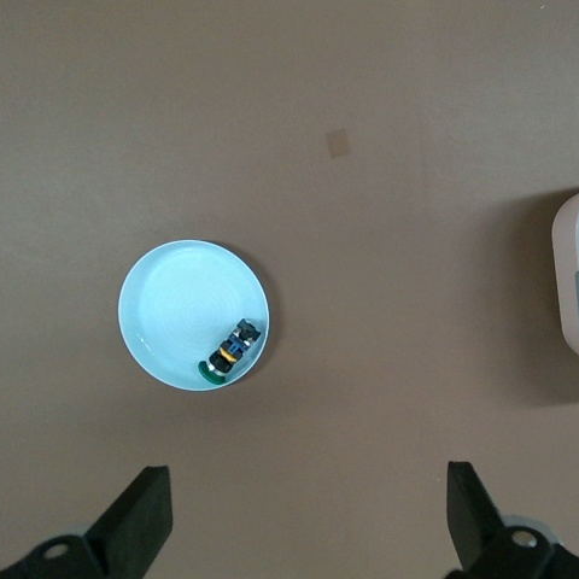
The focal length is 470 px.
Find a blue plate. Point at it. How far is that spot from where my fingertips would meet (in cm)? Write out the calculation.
Where the fingertips would meet: at (312, 471), depth ~ 16.4 cm
Blue plate: at (186, 294), depth ~ 57.5 cm
Forward = object depth - fingertip depth = 57.5 - 16.4 = 41.1 cm
Right of the fingertips ~ -18.1 cm
Down from the fingertips ~ -6.2 cm
Total distance = sqrt(forward**2 + right**2 + down**2) = sqrt(41.1**2 + (-18.1)**2 + (-6.2)**2) = 45.3 cm
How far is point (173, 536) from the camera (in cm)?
62.8
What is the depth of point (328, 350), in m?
0.578
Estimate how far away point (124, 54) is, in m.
0.540
